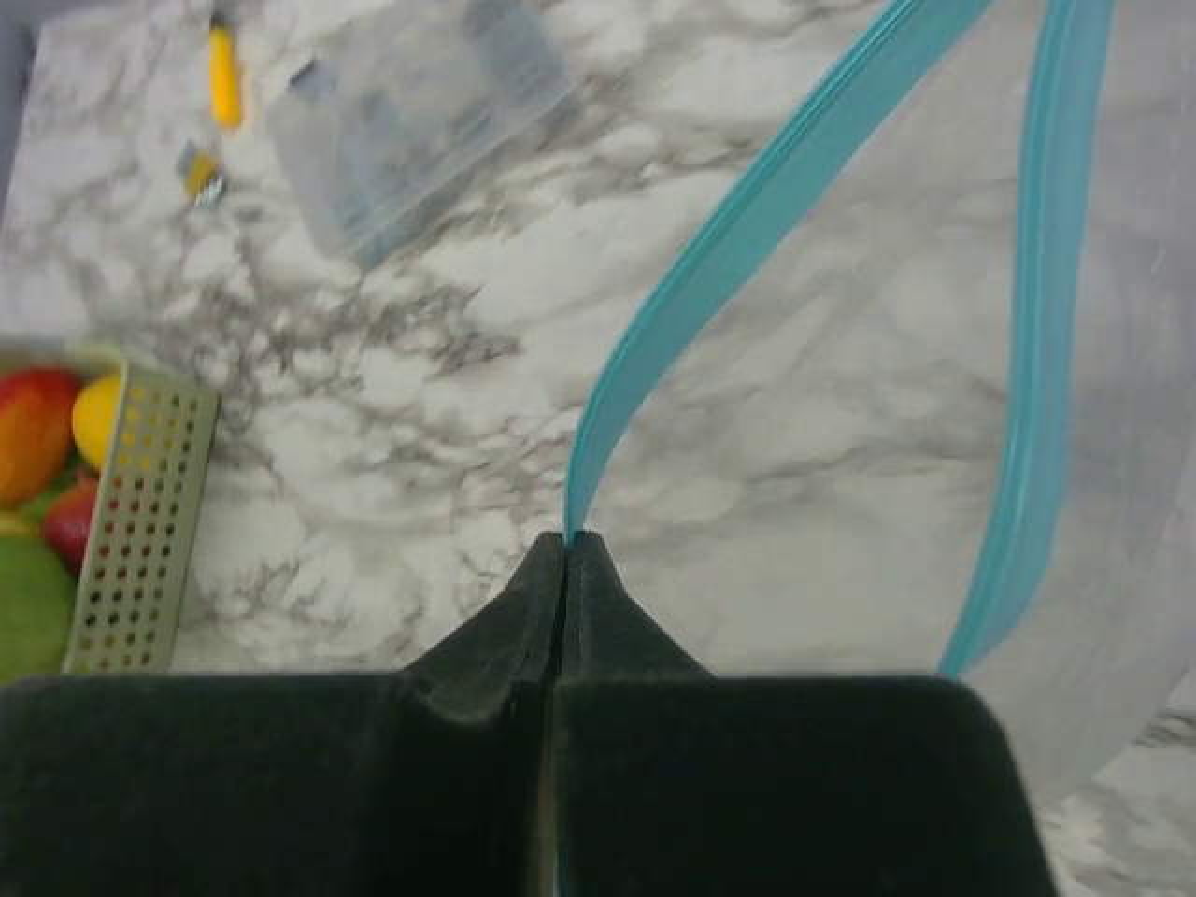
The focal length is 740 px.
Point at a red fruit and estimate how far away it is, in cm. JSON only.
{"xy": [34, 393], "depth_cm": 49.8}
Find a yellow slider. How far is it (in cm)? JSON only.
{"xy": [227, 73], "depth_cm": 57.9}
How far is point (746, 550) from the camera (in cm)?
40.3
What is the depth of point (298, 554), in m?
0.50
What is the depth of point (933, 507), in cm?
37.5
